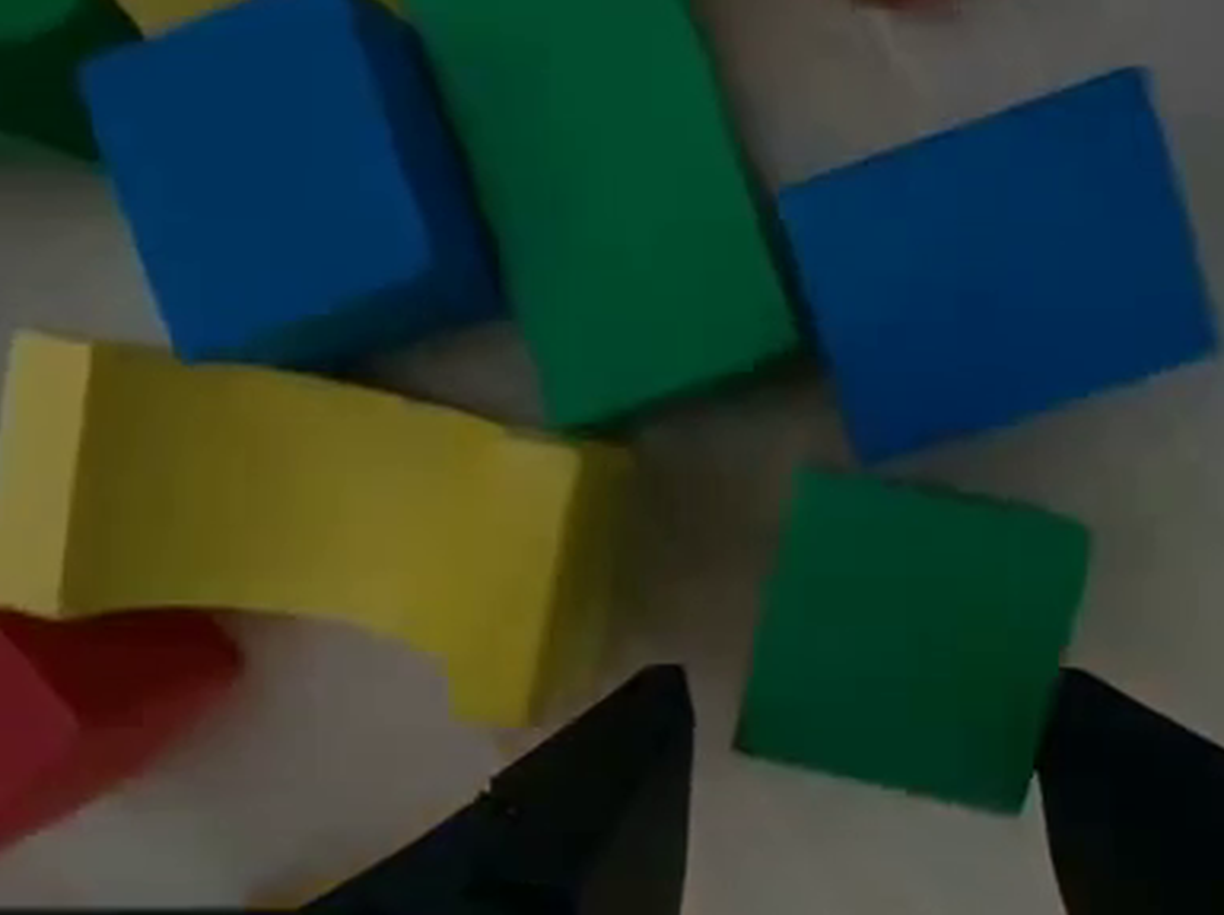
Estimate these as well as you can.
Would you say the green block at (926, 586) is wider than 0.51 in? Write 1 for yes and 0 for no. 1
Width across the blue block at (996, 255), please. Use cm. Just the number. 3.3
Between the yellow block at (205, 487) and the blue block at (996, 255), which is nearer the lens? blue block
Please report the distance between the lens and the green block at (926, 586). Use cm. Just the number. 8.8
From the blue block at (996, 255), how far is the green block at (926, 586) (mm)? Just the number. 30
